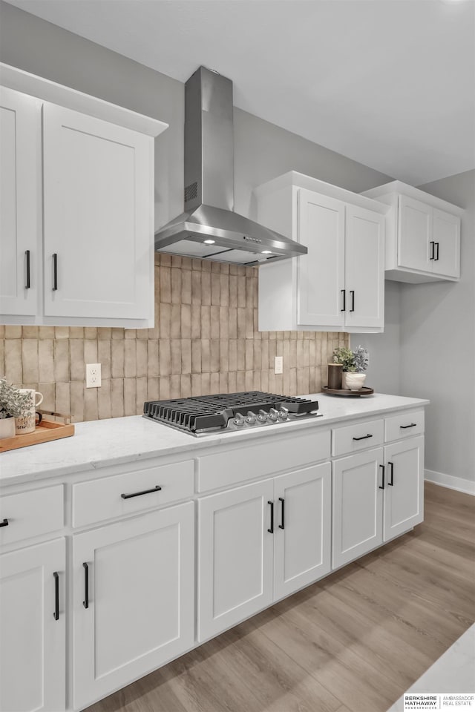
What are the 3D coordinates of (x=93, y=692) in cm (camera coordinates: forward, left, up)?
(147, 50, -118)

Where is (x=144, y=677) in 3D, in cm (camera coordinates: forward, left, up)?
(170, 38, -130)

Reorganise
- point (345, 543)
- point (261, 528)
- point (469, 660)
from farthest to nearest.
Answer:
point (345, 543) → point (261, 528) → point (469, 660)

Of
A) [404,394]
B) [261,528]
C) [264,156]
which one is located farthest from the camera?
[404,394]

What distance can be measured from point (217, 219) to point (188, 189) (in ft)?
1.57

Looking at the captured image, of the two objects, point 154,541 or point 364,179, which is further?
point 364,179

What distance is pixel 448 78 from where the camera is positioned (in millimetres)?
2451

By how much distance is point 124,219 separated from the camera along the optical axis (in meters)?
1.87

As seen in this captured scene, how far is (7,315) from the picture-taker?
1.58 metres

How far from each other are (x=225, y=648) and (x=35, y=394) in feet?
4.56

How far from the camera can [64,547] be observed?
4.59 feet

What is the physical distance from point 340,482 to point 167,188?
192 cm

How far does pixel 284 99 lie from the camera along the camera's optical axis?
8.61 ft

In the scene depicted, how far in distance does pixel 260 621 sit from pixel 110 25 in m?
2.97

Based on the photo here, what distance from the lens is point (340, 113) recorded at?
2.79 m

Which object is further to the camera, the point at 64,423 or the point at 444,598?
the point at 444,598

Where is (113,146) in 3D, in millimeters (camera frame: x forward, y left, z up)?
(1824, 537, 912)

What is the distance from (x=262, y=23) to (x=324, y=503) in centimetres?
242

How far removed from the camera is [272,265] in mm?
2719

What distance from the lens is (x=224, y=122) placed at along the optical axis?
8.01 feet

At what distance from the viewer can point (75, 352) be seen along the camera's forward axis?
2053 mm

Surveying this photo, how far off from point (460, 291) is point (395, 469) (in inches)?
78.6

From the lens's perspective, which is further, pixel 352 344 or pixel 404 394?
pixel 404 394
